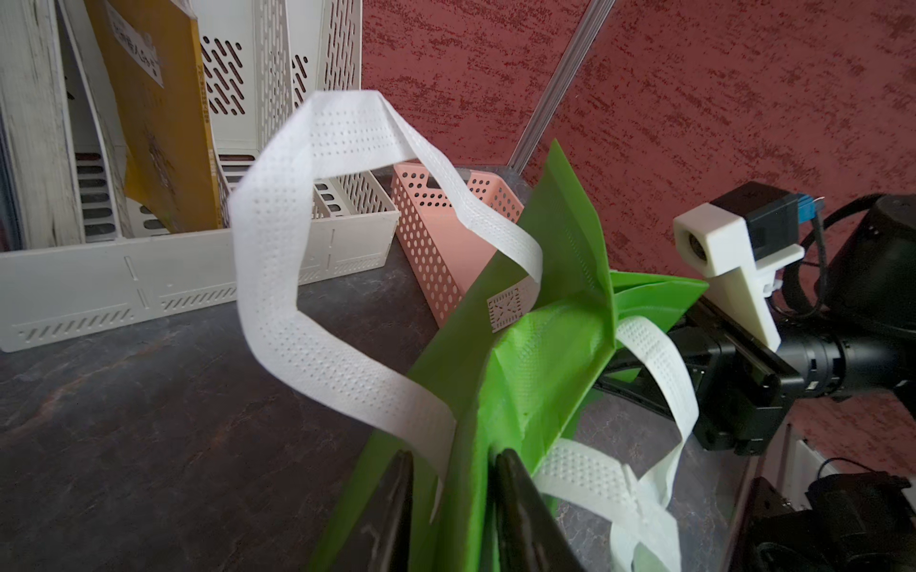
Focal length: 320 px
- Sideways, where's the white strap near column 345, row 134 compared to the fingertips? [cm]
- left: 3.4 centimetres
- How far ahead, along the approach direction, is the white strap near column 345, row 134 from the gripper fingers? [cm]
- about 4.6 centimetres
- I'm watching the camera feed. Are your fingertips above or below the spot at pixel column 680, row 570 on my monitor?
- above
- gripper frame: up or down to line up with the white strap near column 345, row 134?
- up
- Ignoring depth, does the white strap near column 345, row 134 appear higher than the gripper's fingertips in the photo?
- yes
